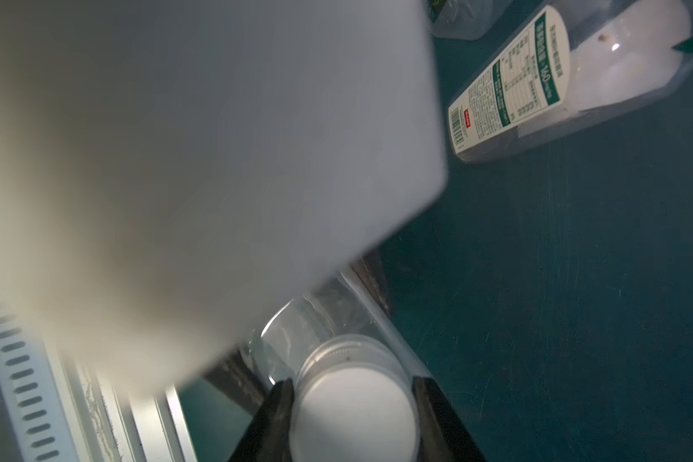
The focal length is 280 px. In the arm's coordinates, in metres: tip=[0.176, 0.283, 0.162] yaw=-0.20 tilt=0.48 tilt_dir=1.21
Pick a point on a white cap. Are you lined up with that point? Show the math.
White cap: pixel (356, 423)
Where the gripper would land: (345, 397)
Error right in the image ≈ 0.002 m
Error up in the image ≈ 0.001 m
Image right, in the arm's axes = (cos(yaw), sin(yaw)) = (cos(-0.20), sin(-0.20)) = (0.980, -0.199)
Image up, in the arm's axes = (-sin(yaw), cos(yaw)) = (0.199, 0.980)
Move = error right · image right + error up · image up = 0.002 · (0.980, -0.199) + 0.001 · (0.199, 0.980) = (0.002, 0.001) m
New position = tip + move = (0.176, 0.283) + (0.002, 0.001) = (0.178, 0.284) m
Length of the move = √(0.002² + 0.001²) = 0.002 m
Lined up (within 0.02 m)? 0.002 < 0.02, so yes
